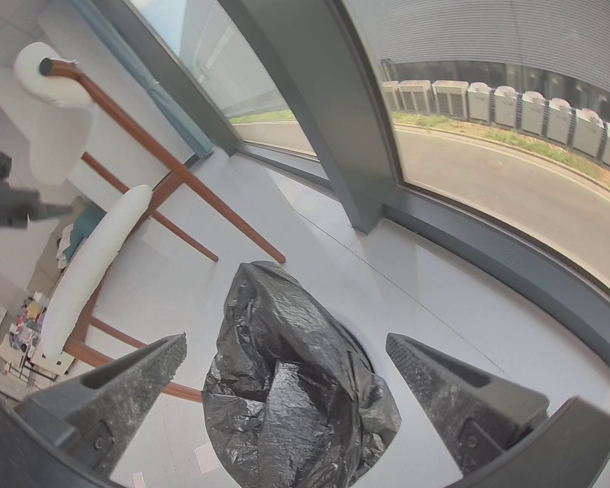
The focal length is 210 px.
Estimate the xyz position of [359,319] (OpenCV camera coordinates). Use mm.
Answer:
(120, 164, 442)

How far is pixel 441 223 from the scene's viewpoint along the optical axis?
41.2 centimetres

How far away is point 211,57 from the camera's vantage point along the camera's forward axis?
2.438 ft

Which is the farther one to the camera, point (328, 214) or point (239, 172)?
point (239, 172)

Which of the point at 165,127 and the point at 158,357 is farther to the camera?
the point at 165,127

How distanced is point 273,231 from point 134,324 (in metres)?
0.910

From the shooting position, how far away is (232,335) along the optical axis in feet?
0.859

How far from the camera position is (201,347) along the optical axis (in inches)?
23.07

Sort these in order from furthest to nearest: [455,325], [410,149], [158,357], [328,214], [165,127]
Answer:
[165,127] → [328,214] → [410,149] → [455,325] → [158,357]

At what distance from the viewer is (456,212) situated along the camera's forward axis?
0.407m

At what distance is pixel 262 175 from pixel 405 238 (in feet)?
2.712

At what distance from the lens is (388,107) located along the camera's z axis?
14.71 inches

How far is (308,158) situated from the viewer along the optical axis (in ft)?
2.740

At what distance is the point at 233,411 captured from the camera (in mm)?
207

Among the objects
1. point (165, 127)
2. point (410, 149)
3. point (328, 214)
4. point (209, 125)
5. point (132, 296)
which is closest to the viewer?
point (410, 149)

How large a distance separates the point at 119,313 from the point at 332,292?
4.587 ft

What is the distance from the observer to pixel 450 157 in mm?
358

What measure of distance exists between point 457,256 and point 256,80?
89.1 cm

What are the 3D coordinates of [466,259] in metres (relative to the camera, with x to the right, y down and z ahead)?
(0.342, 0.034, 0.389)

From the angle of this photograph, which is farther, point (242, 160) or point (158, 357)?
point (242, 160)

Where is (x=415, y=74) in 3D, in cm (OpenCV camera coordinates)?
(19.6, -28.6, 27.7)

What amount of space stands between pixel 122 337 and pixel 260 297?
58.3 cm

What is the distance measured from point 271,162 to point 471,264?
0.977 m
